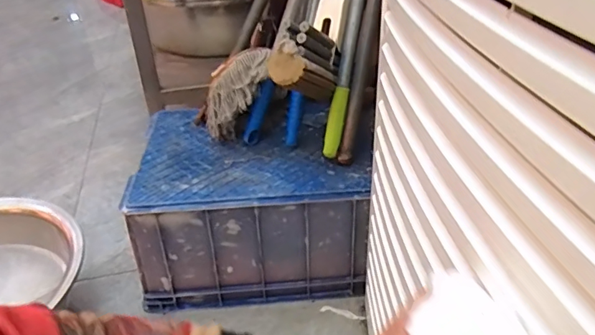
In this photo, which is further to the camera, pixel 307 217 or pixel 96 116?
pixel 96 116

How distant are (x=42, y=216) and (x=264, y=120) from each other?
44.5 centimetres

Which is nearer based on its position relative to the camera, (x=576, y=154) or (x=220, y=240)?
(x=576, y=154)

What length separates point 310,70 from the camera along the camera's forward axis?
28.97 inches

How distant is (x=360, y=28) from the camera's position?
816 mm

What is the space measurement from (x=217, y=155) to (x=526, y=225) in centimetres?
69.2

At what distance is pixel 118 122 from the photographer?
150.2cm

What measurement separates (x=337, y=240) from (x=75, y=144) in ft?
3.083

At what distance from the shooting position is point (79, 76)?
1823 mm

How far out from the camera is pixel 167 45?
1.387 metres

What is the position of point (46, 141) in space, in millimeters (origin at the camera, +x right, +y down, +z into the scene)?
(-731, -77, 1423)

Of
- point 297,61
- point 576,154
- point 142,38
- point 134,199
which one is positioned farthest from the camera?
point 142,38

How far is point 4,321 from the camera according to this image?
0.888 ft

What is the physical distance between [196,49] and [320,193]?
2.665 feet

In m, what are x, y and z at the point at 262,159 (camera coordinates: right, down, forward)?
(-0.064, -0.014, 0.892)

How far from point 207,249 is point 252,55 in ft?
1.162

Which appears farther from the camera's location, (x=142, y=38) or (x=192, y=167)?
(x=142, y=38)

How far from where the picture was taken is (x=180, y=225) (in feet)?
2.594

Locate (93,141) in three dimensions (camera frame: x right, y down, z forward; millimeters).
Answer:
(-590, -75, 1407)

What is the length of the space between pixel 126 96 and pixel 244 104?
36.88 inches

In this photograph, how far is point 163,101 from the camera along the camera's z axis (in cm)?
122.2

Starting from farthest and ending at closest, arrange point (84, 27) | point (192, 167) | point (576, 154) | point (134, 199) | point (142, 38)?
point (84, 27) → point (142, 38) → point (192, 167) → point (134, 199) → point (576, 154)

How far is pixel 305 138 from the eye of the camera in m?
0.947
